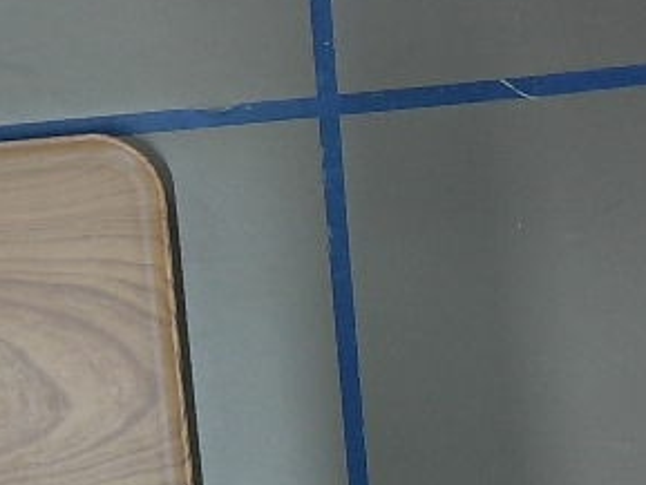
Work out how far pixel 191,311 is from the camera's viewpoint. [cm]
=> 50.4 cm
the depth at pixel 276,258, in cm?
=> 50.4 cm
If I'm looking through this camera, how far away is pixel 204,410, in cm?
=> 50.9 cm
